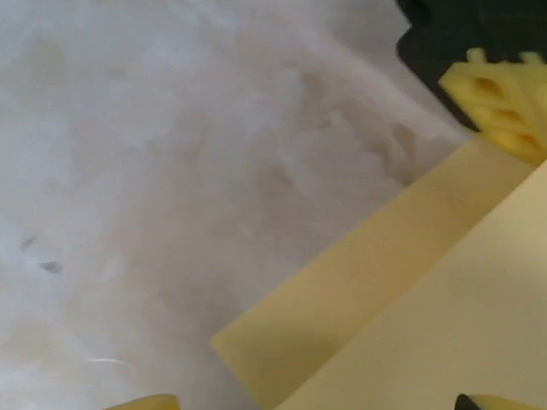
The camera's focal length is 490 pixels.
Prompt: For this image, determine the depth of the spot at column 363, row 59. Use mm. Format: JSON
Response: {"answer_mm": 178}

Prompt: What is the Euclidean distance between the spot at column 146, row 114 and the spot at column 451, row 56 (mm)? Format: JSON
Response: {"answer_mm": 102}

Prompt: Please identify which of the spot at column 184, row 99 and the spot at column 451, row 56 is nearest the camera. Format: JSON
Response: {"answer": "spot at column 451, row 56"}

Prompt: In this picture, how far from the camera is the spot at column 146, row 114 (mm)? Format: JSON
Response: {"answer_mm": 163}

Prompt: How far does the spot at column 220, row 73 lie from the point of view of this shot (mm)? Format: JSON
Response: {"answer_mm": 170}

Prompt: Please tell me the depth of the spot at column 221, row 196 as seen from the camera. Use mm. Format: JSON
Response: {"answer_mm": 158}

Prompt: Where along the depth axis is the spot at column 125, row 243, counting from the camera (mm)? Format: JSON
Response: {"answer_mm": 150}

